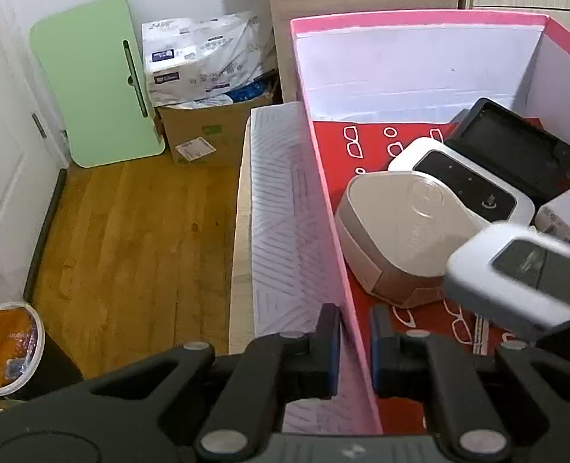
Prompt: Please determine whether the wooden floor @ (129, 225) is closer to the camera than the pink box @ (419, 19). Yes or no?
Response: No

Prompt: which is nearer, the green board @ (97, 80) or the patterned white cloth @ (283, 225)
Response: Closer: the patterned white cloth

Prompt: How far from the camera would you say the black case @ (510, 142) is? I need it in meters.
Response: Maybe 0.290 m.

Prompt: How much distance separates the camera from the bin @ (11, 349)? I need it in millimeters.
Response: Looks like 808 mm.

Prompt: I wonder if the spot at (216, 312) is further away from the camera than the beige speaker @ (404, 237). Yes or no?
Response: Yes

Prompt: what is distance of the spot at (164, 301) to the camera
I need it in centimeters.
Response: Approximately 116.6 cm.

